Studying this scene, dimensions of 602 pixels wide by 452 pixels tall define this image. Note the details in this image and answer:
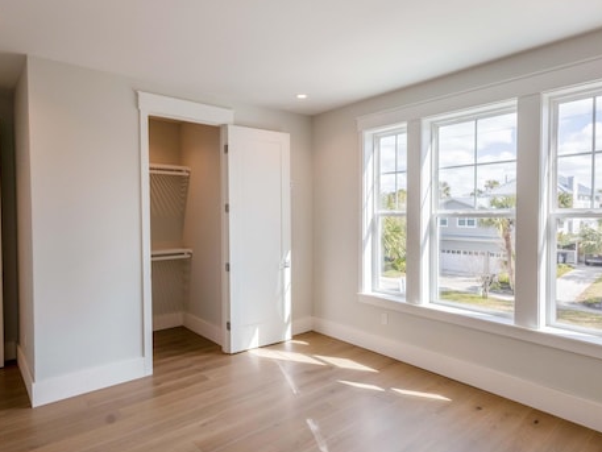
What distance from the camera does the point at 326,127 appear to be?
15.2ft

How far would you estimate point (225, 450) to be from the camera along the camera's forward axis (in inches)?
97.4

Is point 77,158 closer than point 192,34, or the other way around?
point 192,34

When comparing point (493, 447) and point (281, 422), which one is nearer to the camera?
point (493, 447)

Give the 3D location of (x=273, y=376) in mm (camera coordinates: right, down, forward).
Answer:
(-230, 1354, 3557)

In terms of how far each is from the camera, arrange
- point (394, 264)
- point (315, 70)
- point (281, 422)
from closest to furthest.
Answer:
point (281, 422), point (315, 70), point (394, 264)

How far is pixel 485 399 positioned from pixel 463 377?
31cm

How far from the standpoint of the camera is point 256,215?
429cm

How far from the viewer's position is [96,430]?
2797mm

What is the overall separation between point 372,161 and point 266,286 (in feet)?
5.94

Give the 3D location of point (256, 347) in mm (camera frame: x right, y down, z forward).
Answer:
(-464, 1322, 4325)

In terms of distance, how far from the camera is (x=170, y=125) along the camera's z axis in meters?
5.20

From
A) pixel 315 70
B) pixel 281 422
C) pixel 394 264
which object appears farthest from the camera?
pixel 394 264

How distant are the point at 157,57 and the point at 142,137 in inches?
31.3

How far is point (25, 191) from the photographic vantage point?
3367mm

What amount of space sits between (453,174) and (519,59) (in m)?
1.05

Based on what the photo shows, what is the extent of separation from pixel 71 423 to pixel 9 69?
2.82 meters

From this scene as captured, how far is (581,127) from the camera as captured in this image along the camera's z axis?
256 centimetres

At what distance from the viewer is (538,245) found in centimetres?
273

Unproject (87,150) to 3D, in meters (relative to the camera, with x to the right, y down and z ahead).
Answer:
(-1.72, -0.62, 3.40)

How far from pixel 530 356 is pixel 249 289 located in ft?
8.98

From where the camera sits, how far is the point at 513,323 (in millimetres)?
2887

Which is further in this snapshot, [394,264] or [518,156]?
[394,264]
